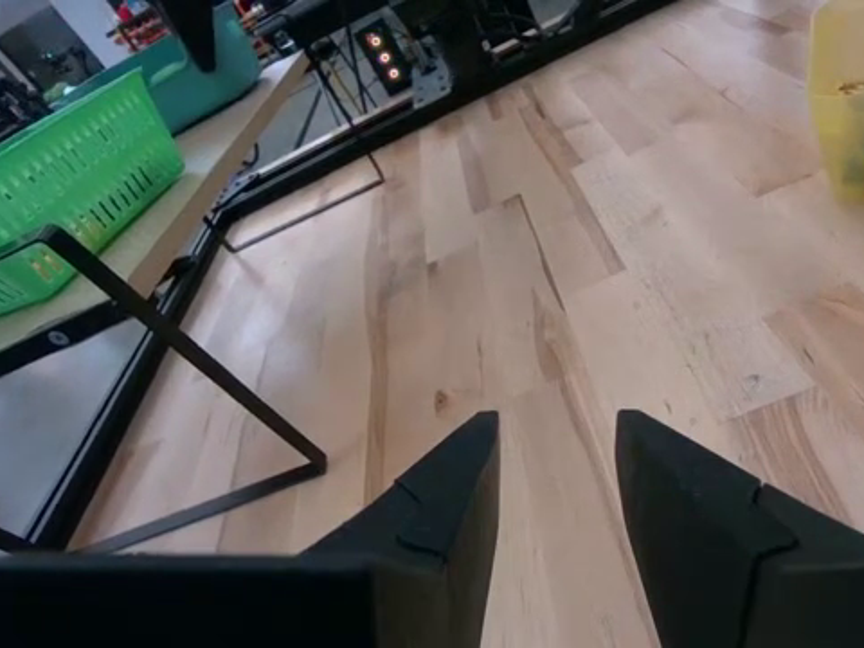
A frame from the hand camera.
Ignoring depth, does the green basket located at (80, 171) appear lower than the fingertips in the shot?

no

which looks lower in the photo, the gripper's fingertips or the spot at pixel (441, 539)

the spot at pixel (441, 539)

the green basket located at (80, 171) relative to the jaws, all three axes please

left by 0.220 meters, up by 0.032 meters, forward by 0.195 meters

